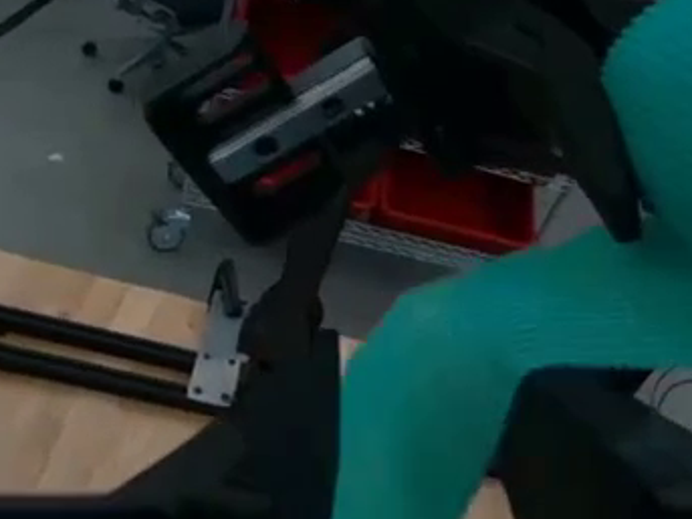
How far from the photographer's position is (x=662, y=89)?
0.334ft

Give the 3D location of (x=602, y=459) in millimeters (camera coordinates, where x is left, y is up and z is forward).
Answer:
(-26, -20, 67)

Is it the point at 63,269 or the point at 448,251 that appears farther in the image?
the point at 448,251

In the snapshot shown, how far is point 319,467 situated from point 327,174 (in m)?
0.118

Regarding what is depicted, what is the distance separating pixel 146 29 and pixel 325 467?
389.5 centimetres

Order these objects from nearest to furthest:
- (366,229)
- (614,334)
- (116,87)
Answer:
(614,334)
(366,229)
(116,87)

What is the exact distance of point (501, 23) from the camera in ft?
0.443

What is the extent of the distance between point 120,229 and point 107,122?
2.429 feet

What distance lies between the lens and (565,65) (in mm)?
124

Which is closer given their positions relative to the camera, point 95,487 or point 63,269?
point 95,487

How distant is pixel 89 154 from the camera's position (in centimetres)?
249.4

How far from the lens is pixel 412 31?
144 millimetres

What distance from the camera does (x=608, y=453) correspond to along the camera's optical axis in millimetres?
65

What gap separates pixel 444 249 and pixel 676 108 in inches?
86.26

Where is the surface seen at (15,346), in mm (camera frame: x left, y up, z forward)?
(362, -95, 717)

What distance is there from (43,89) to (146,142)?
52.4cm

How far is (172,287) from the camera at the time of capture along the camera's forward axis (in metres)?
2.037

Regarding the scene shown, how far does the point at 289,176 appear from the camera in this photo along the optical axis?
0.184 meters

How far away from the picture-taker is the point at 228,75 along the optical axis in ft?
0.526

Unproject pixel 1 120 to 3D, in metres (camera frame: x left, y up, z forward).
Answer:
(1.327, 0.536, 2.500)

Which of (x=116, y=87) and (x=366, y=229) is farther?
(x=116, y=87)

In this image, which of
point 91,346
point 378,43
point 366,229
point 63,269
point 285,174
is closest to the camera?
point 378,43
